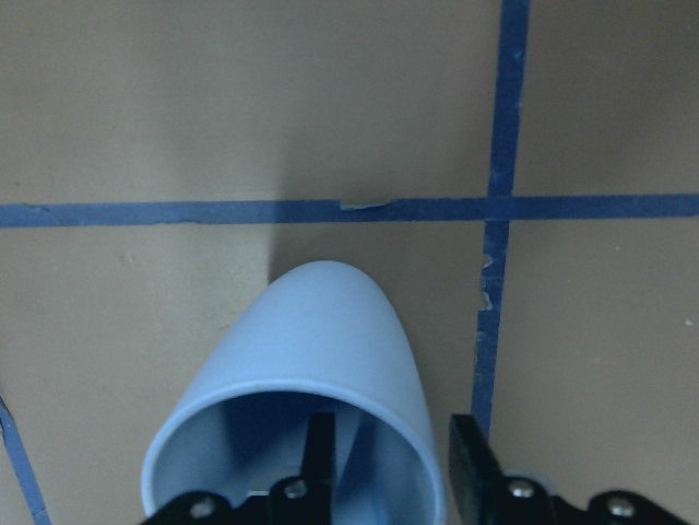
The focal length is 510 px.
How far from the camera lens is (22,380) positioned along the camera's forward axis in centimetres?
24.6

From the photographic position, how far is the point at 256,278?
220mm

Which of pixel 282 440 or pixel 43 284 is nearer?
pixel 282 440

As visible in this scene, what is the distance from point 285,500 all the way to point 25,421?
0.214 m

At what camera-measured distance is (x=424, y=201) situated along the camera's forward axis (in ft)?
0.670

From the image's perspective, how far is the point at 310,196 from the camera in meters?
0.205

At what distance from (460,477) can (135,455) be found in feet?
0.631

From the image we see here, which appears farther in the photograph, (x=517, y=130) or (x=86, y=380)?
(x=86, y=380)

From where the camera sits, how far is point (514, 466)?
257mm

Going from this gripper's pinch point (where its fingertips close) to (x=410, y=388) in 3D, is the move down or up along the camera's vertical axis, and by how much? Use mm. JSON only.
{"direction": "up", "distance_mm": 23}

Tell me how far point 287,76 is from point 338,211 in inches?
2.17

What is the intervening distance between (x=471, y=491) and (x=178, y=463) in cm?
8.1

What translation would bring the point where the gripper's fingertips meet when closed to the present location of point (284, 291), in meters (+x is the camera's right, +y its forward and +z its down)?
(-0.036, 0.017, -0.048)

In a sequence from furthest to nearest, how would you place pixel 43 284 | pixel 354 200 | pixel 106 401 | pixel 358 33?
pixel 106 401
pixel 43 284
pixel 354 200
pixel 358 33

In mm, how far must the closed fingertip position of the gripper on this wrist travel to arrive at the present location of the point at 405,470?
9

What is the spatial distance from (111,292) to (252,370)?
0.133 meters

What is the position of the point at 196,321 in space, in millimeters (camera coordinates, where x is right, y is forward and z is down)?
(-71, 230, 26)

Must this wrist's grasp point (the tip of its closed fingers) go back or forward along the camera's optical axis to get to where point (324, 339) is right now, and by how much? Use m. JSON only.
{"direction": "back", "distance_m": 0.022}

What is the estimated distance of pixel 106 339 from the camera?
236mm

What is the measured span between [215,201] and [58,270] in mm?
80

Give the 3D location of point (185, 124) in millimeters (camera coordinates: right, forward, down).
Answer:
(-65, 196, -54)

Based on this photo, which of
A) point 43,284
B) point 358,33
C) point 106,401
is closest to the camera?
point 358,33

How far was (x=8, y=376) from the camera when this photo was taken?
0.808 ft

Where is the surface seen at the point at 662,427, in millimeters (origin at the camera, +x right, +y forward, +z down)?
(149, 243, 78)

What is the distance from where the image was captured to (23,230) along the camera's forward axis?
0.215 metres

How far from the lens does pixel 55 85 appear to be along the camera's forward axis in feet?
0.629

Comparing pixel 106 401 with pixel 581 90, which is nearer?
pixel 581 90
